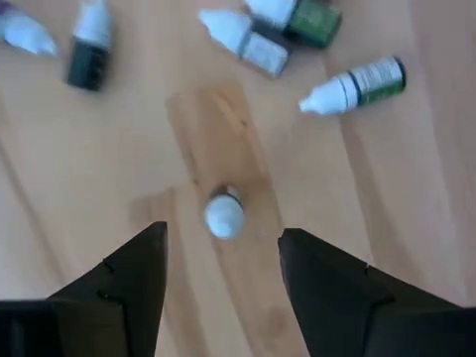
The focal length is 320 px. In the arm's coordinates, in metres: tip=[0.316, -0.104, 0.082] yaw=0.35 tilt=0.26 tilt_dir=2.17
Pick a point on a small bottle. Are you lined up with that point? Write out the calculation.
Small bottle: pixel (375, 80)
Going straight down, the gripper lands at: (226, 216)
Offset right in the picture ≈ 0.071 m
Offset up in the picture ≈ 0.063 m
Picture right, in the arm's axes = (cos(yaw), sin(yaw)) = (cos(0.35), sin(0.35)) = (0.939, 0.343)
Picture up, in the arm's axes = (-sin(yaw), cos(yaw)) = (-0.343, 0.939)
Move = offset right * picture right + offset up * picture up = 0.071 * (0.939, 0.343) + 0.063 * (-0.343, 0.939) = (0.045, 0.084) m
Goal = tip + move = (0.316, -0.104) + (0.045, 0.084) = (0.361, -0.020) m
Length of the move = sqrt(0.045^2 + 0.084^2) = 0.095 m
Lined up (within 0.02 m)? 0.095 >= 0.02, so no
